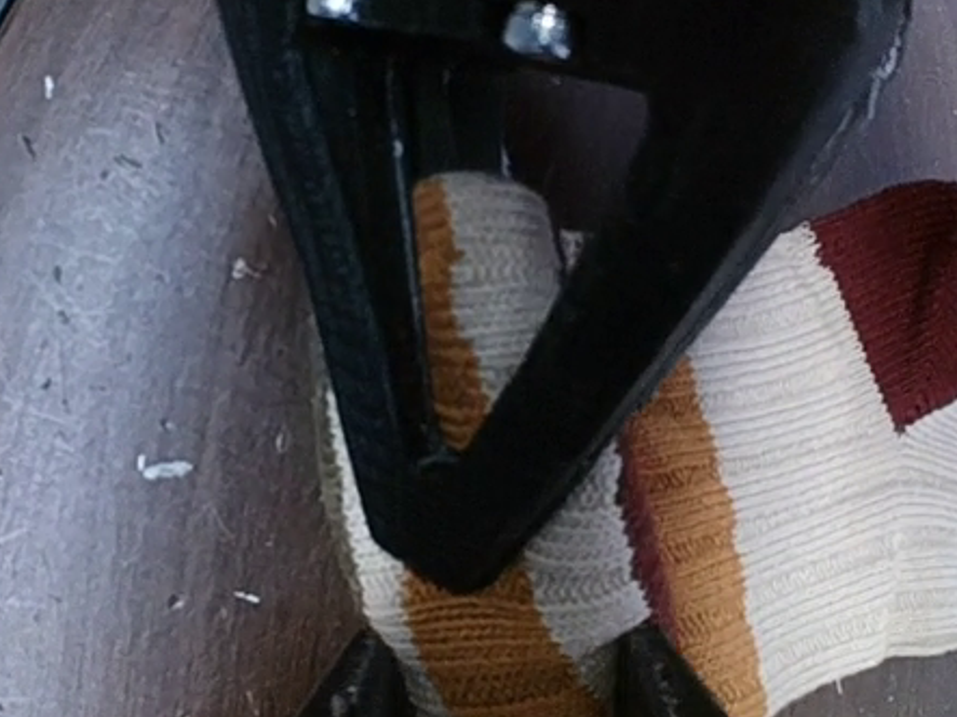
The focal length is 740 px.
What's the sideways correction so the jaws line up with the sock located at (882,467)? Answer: right: 2.9 in
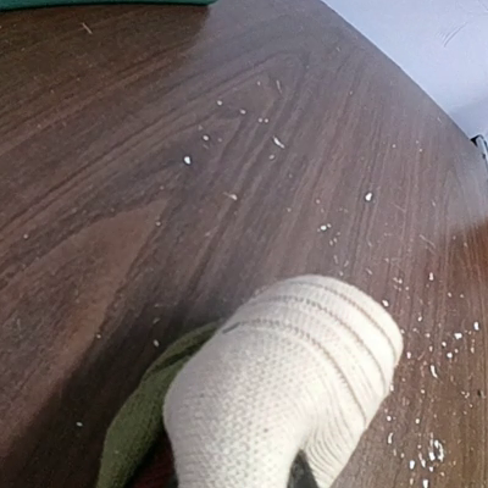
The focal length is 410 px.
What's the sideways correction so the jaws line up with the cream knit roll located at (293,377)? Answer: right: 0.4 in
